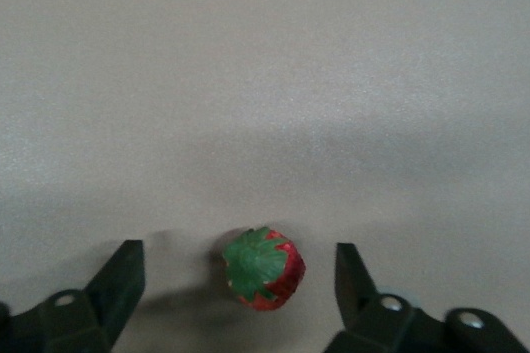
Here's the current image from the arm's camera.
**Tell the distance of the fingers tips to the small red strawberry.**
~2.5 cm

